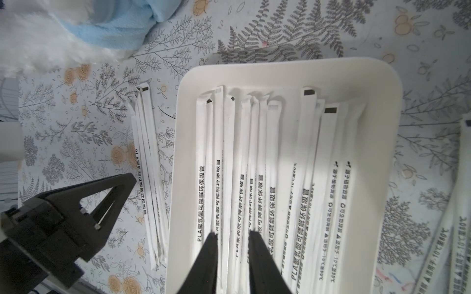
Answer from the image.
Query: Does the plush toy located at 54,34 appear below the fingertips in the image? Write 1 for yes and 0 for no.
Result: 0
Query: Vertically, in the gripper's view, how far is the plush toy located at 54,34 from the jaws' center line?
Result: Up: 11 centimeters
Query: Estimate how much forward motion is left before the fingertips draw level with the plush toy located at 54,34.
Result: About 14 centimeters
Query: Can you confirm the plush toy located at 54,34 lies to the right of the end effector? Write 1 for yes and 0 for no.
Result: 0
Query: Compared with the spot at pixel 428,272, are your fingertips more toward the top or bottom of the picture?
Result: Top
